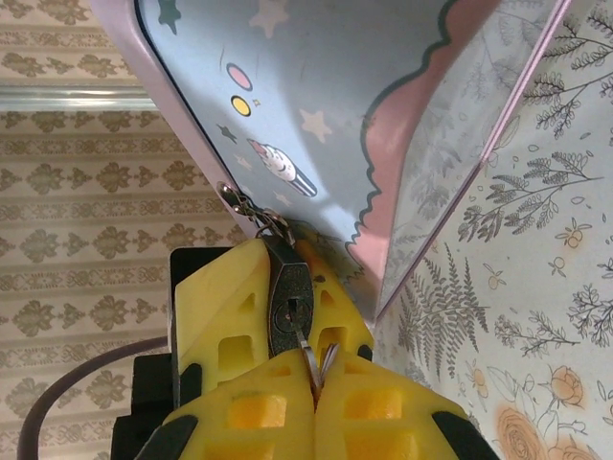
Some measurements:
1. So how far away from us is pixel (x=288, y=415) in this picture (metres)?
0.064
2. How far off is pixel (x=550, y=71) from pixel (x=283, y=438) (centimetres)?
19.6
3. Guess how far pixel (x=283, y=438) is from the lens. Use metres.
0.058
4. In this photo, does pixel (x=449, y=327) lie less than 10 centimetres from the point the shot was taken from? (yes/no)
no
